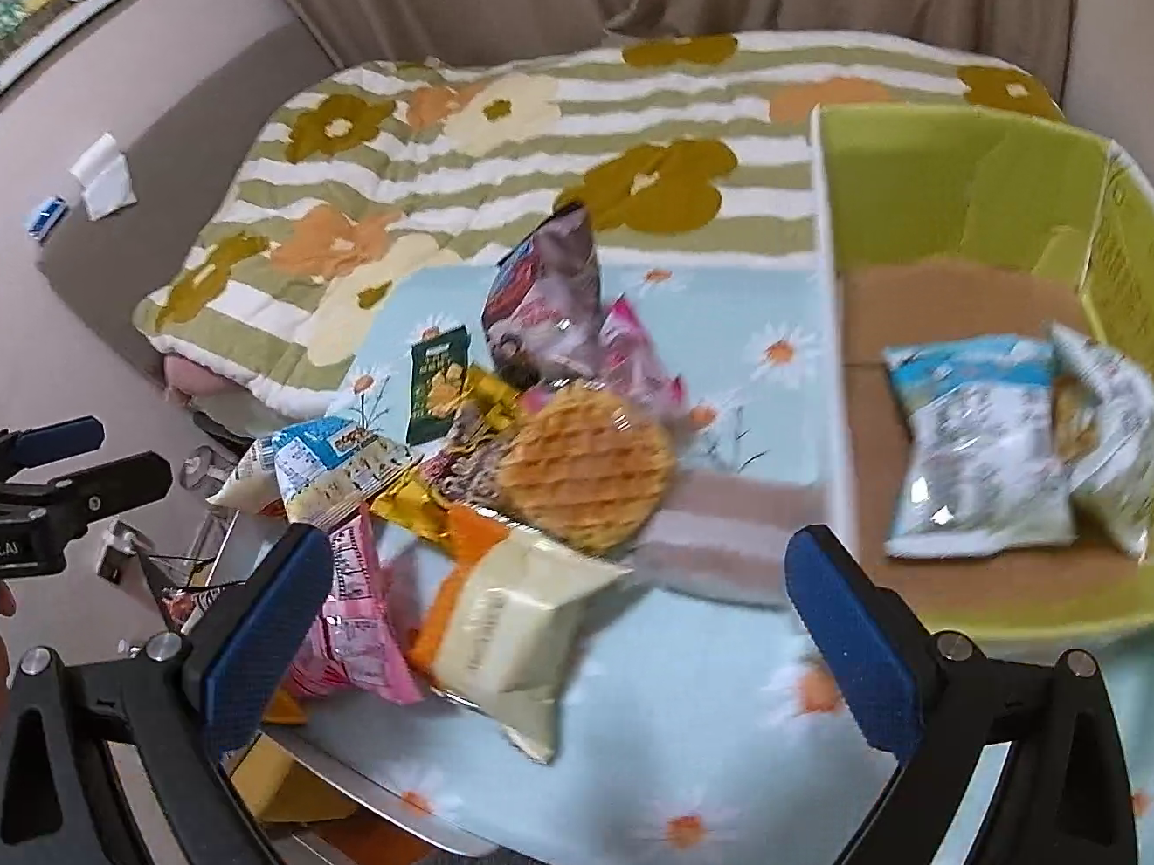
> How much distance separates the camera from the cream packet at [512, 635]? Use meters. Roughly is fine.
It's roughly 0.22 meters from the lens.
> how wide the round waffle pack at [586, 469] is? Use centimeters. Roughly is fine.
Looks like 8 centimeters.
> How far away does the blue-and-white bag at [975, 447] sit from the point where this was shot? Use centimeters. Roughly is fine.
The depth is 20 centimeters.
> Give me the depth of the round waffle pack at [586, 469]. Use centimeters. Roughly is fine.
27 centimeters from the camera.
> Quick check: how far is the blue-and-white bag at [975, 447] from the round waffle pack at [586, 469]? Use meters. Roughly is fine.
0.20 meters
